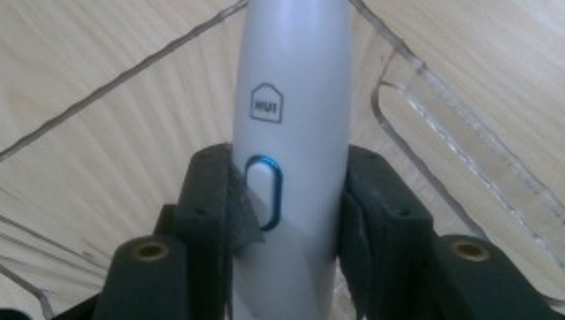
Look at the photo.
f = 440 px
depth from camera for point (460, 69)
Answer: about 22.7cm
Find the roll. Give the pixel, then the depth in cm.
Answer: no roll in this image
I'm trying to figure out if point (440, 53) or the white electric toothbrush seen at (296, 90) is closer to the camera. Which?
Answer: the white electric toothbrush seen at (296, 90)
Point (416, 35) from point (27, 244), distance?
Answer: about 21.2cm
